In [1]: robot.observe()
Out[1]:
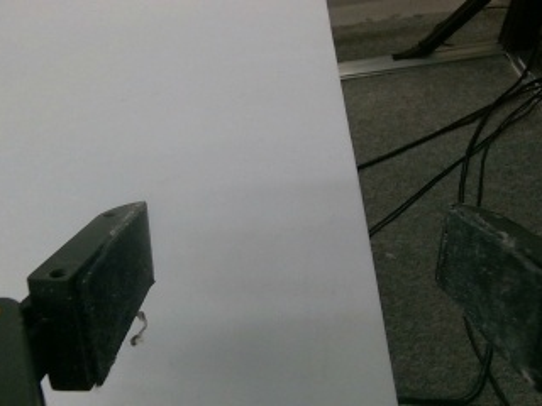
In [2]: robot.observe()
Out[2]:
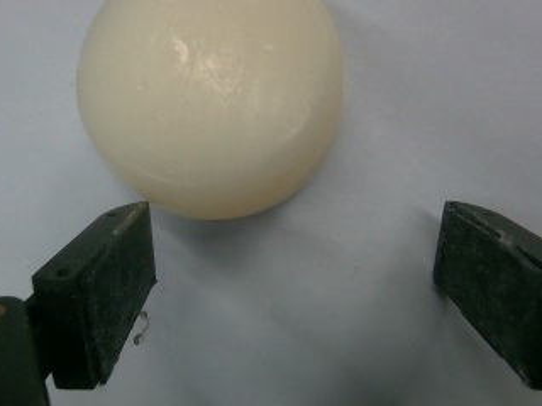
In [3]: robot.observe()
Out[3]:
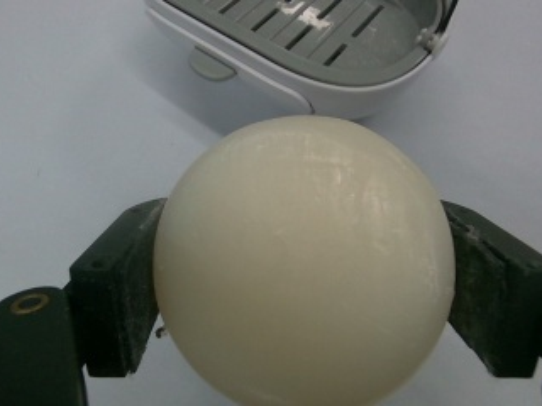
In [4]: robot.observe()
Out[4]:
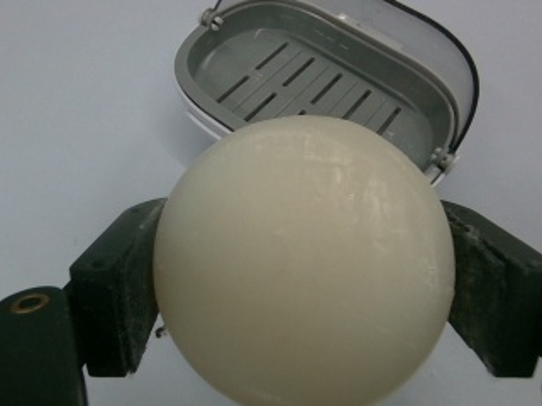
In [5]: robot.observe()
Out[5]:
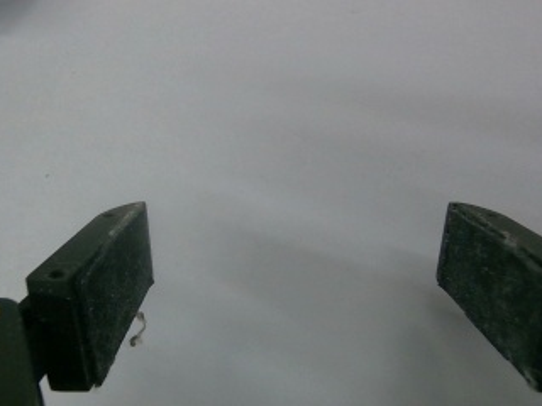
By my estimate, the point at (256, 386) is 4.1 in from the camera.
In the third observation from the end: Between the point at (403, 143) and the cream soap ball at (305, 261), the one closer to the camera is the cream soap ball at (305, 261).
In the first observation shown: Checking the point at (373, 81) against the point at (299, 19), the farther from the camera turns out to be the point at (373, 81).
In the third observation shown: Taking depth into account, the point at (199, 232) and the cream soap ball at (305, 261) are 0.9 in apart.
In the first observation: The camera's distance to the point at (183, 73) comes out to 8.3 in.
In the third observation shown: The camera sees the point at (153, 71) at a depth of 7.5 in.
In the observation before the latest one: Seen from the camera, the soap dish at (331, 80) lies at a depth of 7.1 in.
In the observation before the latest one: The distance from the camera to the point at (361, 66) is 7.0 in.
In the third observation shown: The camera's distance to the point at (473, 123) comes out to 6.5 in.
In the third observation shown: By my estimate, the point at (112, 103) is 7.4 in from the camera.
